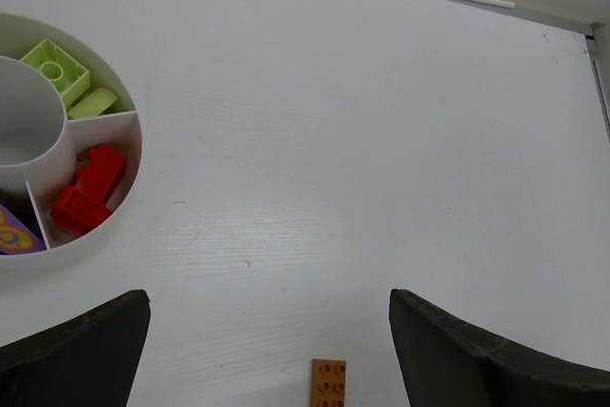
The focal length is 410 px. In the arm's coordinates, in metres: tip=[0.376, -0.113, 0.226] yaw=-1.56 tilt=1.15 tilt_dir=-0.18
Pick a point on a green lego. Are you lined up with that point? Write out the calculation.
Green lego: at (70, 78)
Spot straight below the gripper: (177, 324)
Gap right in the picture ≈ -0.090 m
Gap up in the picture ≈ 0.154 m
Picture right, in the arm's axes = (cos(yaw), sin(yaw)) = (cos(-1.56), sin(-1.56)) = (0.011, -1.000)
Picture up, in the arm's axes = (-sin(yaw), cos(yaw)) = (1.000, 0.011)
Move = gap right × picture right + gap up × picture up = -0.090 × (0.011, -1.000) + 0.154 × (1.000, 0.011) = (0.153, 0.092) m
Goal = tip + move = (0.376, -0.113) + (0.153, 0.092) = (0.529, -0.021) m
Distance to move = √(0.153² + 0.092²) = 0.179 m
Lined up (within 0.02 m)? 0.179 ≥ 0.02, so no
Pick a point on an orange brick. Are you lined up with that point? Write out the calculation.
Orange brick: at (328, 372)
Spot straight below the gripper: (177, 324)
Gap right in the picture ≈ 0.140 m
Gap up in the picture ≈ -0.043 m
Picture right, in the arm's axes = (cos(yaw), sin(yaw)) = (cos(-1.56), sin(-1.56)) = (0.011, -1.000)
Picture up, in the arm's axes = (-sin(yaw), cos(yaw)) = (1.000, 0.011)
Move = gap right × picture right + gap up × picture up = 0.140 × (0.011, -1.000) + (-0.043) × (1.000, 0.011) = (-0.041, -0.140) m
Goal = tip + move = (0.376, -0.113) + (-0.041, -0.140) = (0.335, -0.253) m
Distance to move = √((-0.041)² + (-0.140)²) = 0.146 m
Lined up (within 0.02 m)? 0.146 ≥ 0.02, so no
